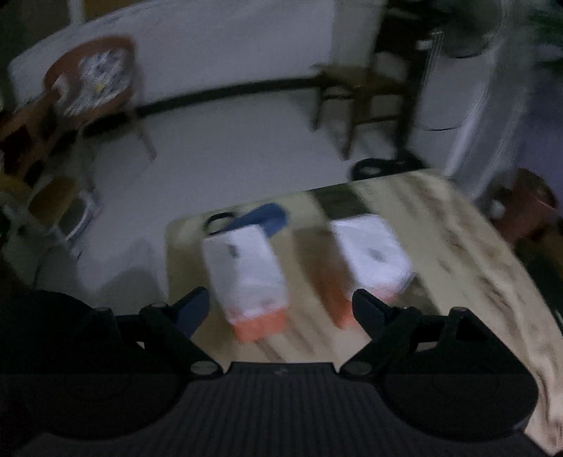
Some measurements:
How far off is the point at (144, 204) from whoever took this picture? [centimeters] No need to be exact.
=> 113
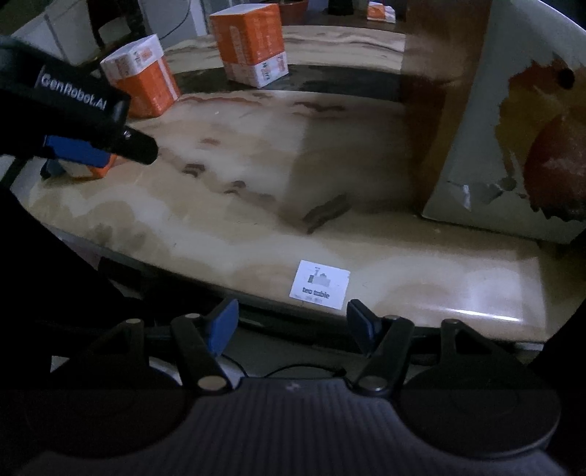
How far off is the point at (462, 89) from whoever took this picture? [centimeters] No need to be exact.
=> 13
